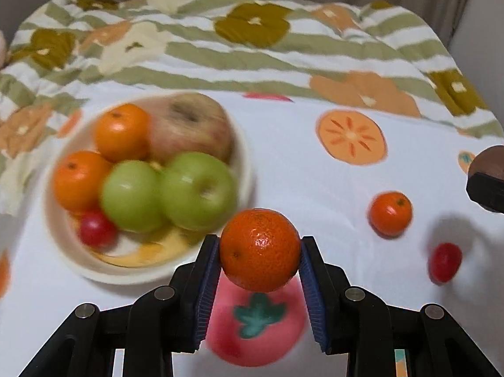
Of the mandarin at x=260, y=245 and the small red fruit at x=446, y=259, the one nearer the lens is the mandarin.
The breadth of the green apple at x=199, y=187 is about 5 centimeters.
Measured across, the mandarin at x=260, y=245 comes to 3 centimeters.
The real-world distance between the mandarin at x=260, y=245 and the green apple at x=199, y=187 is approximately 7 centimeters.
